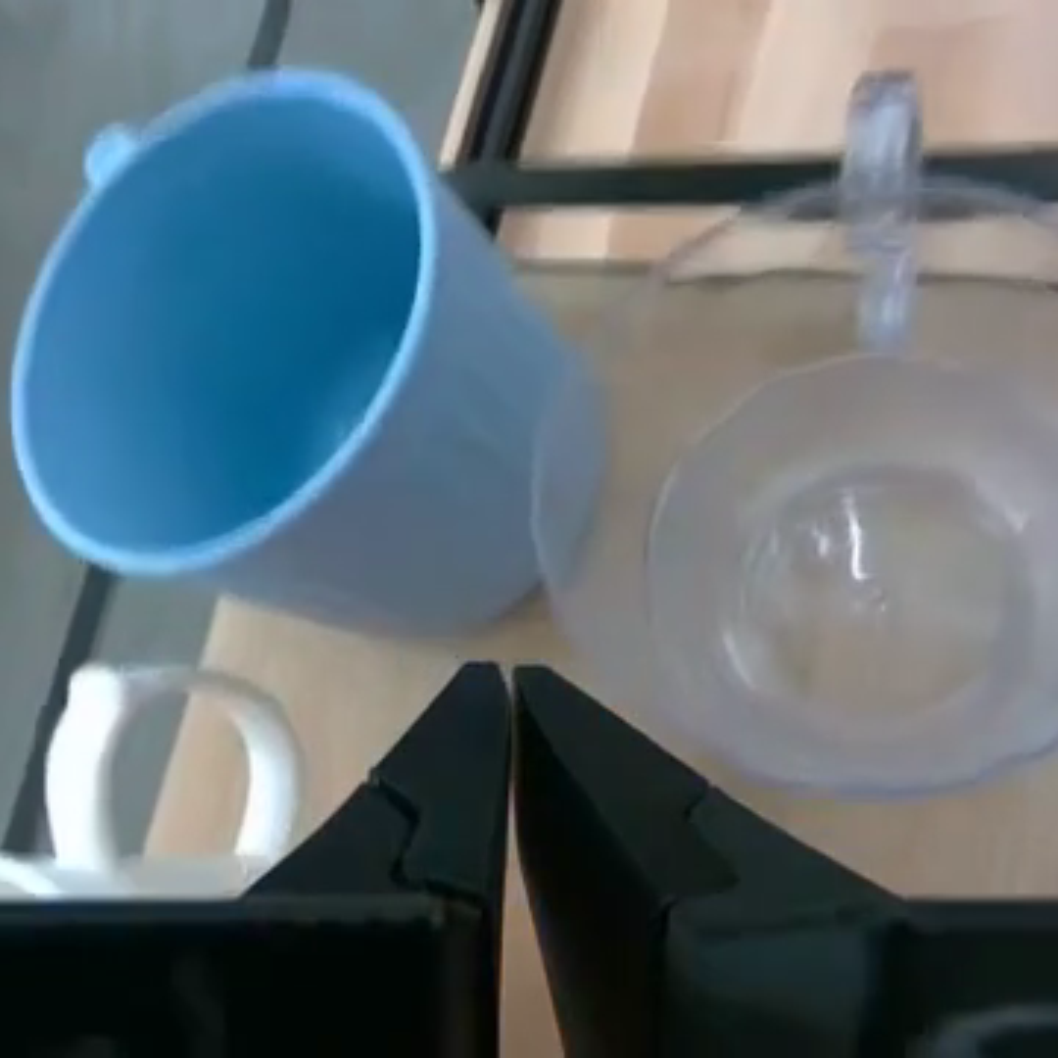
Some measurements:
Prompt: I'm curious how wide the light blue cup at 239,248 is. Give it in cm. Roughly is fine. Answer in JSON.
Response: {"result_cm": 10}

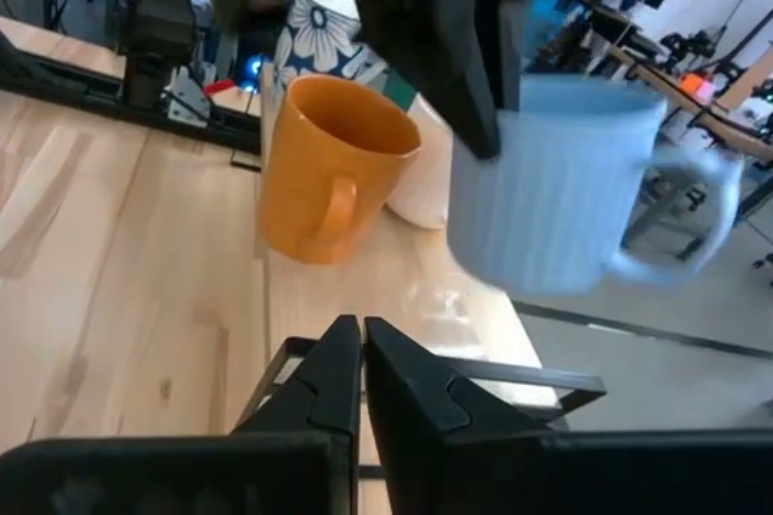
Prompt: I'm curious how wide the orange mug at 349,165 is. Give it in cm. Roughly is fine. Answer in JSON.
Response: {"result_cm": 8}

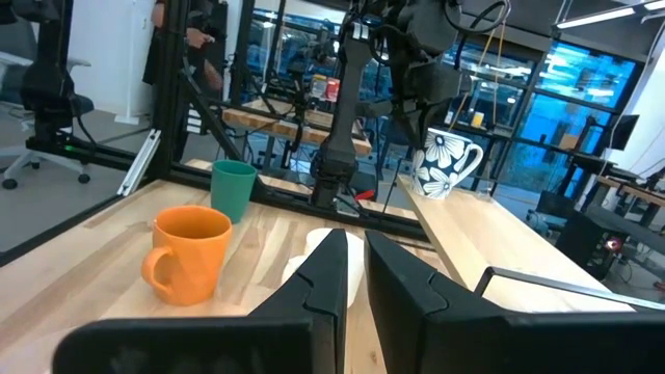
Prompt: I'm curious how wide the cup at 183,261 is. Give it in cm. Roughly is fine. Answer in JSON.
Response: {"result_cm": 8}

